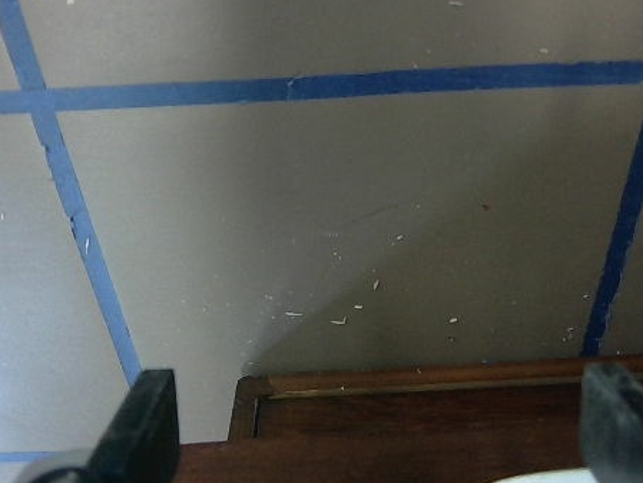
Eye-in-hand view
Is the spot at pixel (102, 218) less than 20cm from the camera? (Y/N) N
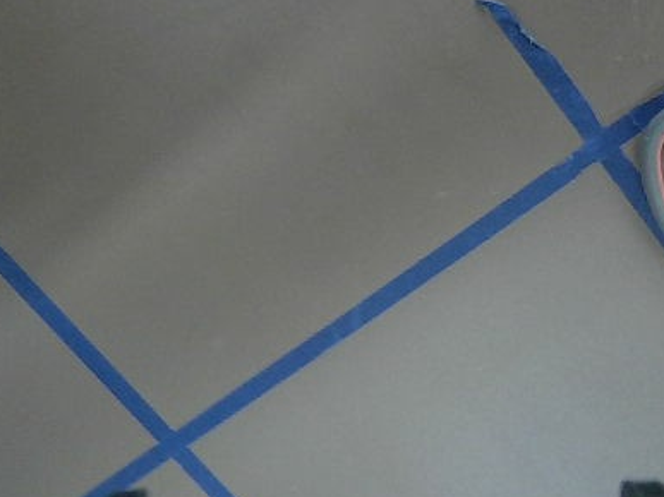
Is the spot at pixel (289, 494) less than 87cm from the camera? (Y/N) Y
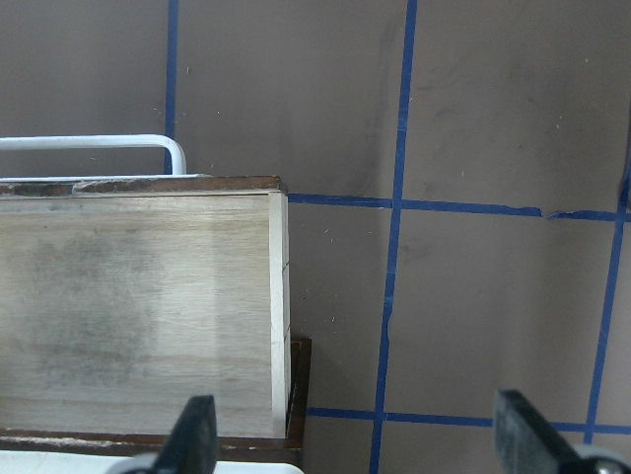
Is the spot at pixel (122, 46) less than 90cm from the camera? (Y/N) Y
